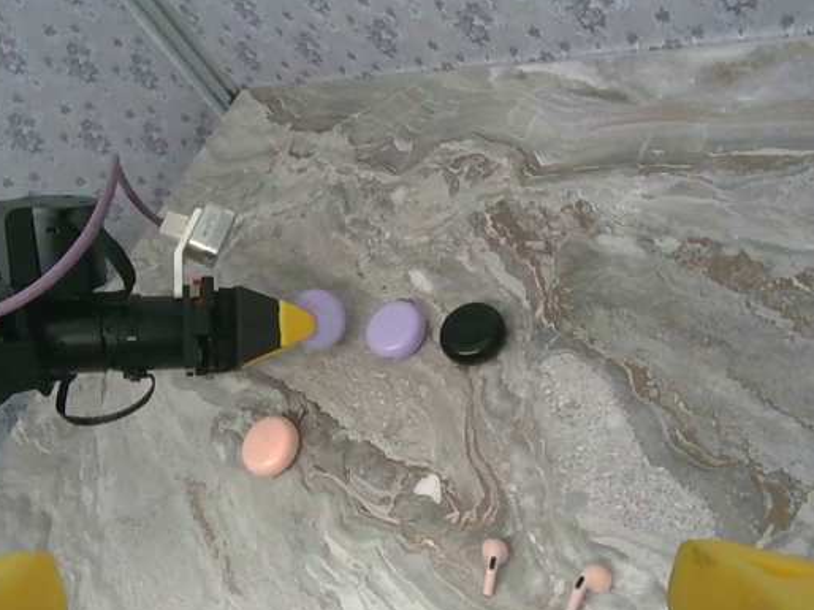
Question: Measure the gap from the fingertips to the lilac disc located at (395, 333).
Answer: That's about 38.9 centimeters.

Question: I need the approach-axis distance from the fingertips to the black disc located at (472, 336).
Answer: About 33.2 centimeters, forward only.

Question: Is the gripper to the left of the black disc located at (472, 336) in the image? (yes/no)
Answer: Yes

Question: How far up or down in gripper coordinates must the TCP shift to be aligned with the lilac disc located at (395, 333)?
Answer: You'd move 12.7 centimeters down.

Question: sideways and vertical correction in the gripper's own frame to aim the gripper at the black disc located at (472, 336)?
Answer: Move the gripper 8.1 centimeters right and 11.4 centimeters down.

